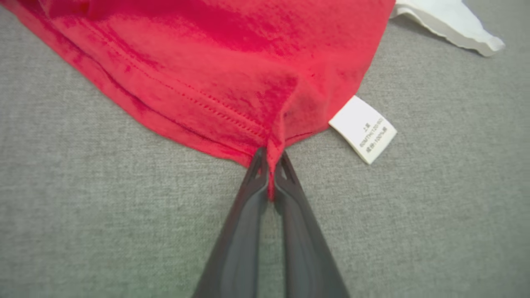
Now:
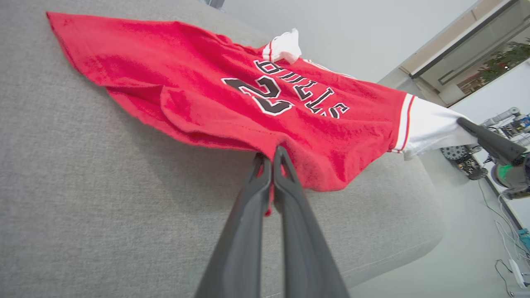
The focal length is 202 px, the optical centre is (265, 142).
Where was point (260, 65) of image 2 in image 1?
out of view
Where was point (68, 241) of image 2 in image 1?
[105, 271]
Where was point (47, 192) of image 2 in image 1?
[65, 189]
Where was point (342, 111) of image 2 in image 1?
out of view
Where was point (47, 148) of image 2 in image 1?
[59, 119]
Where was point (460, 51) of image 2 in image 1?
out of view
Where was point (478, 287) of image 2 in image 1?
out of view
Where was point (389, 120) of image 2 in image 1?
out of view
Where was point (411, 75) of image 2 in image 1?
out of view
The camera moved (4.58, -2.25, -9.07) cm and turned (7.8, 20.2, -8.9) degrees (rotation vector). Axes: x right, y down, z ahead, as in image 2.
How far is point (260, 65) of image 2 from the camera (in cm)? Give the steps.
Same point in image 1: out of view, so can't triangulate
Estimated depth ≈ 31.0 cm
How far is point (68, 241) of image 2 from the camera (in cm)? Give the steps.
Same point in image 1: (105, 271)
Lens distortion: too large to triangulate
Estimated depth ≈ 13.2 cm
